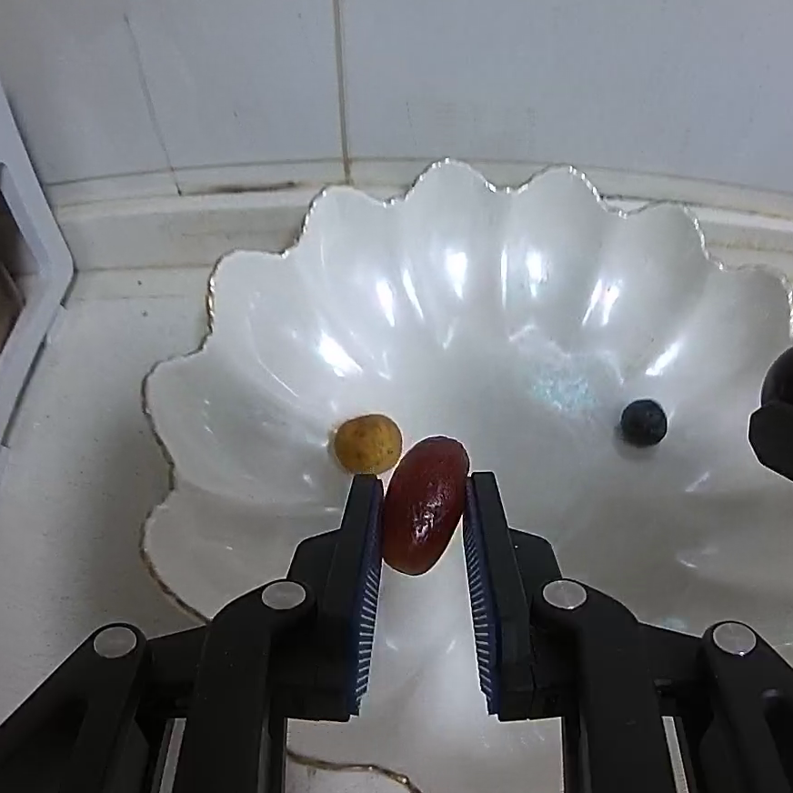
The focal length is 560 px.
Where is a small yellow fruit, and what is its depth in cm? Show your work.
Pixel: (370, 441)
Edges: (333, 444), (402, 444)
Size in pixels = 402 - 333 = 69 px
Real size ≈ 2.8 cm
Depth = focal length * real size / size in pixels = 560 * 2.8 / 69 = 22.7 cm
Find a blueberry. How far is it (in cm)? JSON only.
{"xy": [643, 420], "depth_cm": 23.6}
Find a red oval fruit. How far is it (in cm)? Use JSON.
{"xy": [430, 477], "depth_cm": 11.5}
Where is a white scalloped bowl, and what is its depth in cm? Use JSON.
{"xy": [491, 317], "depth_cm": 28.0}
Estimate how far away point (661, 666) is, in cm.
6.1
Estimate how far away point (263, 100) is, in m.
0.264
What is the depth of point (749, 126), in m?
0.266
